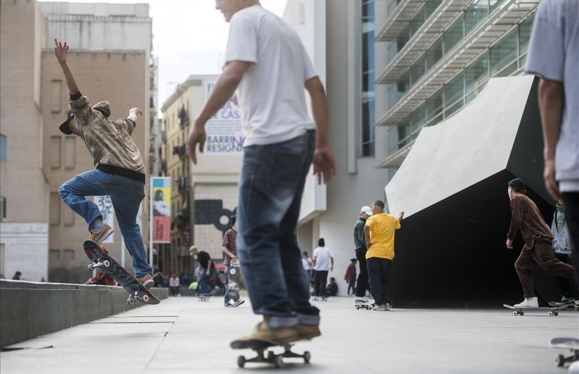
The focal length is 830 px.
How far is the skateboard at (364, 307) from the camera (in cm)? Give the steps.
Opposite edges: (354, 306), (373, 307)
Physical size ≈ 34.3 cm
Size in the image = sqrt((373 - 354)^2 + (307 - 306)^2) = 19 px
Distance from the camera = focal length * physical size / size in the image = 830 * 34.3 / 19 = 1498.4 cm
